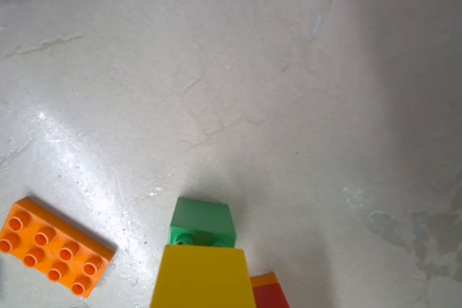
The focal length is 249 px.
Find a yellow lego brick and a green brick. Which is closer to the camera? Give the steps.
Yellow lego brick: pixel (204, 294), depth ≈ 8.2 cm
Green brick: pixel (201, 219), depth ≈ 13.1 cm
Comparison: 8.2 < 13.1
Closer: yellow lego brick
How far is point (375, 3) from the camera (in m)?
0.125
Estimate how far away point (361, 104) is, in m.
0.137
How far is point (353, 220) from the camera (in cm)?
15.6
